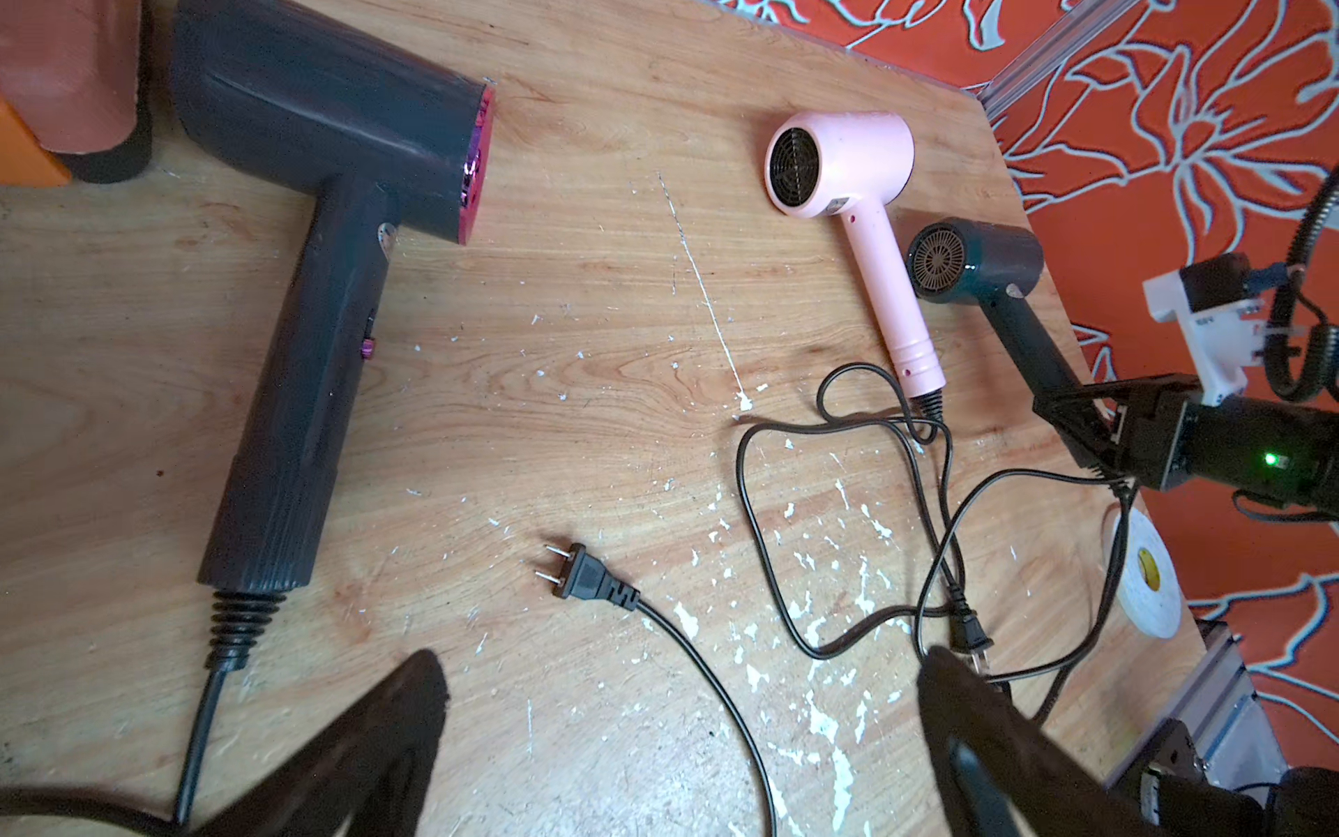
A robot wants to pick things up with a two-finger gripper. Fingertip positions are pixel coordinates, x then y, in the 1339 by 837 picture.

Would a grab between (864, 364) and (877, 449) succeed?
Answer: Yes

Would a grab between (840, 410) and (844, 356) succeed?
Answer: Yes

